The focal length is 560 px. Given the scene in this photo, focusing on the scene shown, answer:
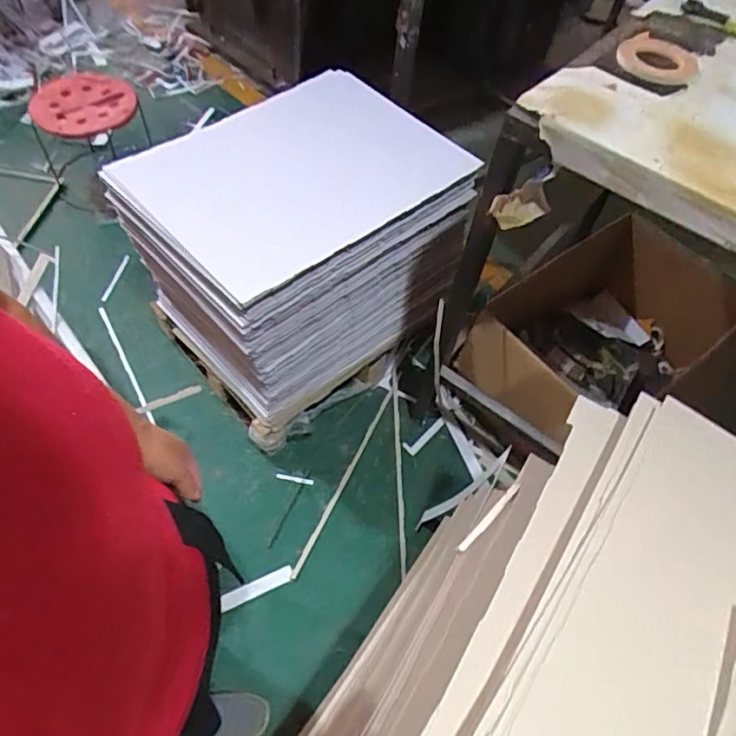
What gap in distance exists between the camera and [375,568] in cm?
133.4

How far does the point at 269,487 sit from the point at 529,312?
2.964 feet

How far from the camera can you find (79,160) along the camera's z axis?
5.863 ft

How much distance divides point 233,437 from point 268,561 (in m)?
0.326

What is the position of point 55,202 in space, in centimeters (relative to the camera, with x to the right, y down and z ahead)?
(-103.3, -54.6, 184.4)

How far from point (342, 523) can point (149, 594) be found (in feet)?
3.671

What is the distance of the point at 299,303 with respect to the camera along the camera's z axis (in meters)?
1.138

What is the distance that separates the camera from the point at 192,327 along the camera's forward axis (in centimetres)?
138.1

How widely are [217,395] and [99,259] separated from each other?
2.477 feet

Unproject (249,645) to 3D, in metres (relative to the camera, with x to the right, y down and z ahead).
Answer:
(-0.259, 0.606, 1.221)

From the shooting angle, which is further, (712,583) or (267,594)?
(267,594)

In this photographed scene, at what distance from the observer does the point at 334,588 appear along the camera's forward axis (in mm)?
1293

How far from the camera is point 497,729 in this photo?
0.560 metres

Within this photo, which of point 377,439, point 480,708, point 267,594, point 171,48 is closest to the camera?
point 480,708

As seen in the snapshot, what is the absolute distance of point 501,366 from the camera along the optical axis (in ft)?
4.589

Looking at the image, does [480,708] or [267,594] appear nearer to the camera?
[480,708]

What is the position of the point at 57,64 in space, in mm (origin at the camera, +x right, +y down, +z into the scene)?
(-1246, -1218, 2242)

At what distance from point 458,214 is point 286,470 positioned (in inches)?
30.19

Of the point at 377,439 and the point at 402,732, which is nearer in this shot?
the point at 402,732

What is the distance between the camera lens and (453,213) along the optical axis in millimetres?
1312

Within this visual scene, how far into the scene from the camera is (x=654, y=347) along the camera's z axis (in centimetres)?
175.3

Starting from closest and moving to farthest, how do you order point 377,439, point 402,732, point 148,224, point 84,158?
point 402,732 → point 148,224 → point 377,439 → point 84,158

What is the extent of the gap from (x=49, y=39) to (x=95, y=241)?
1039 mm
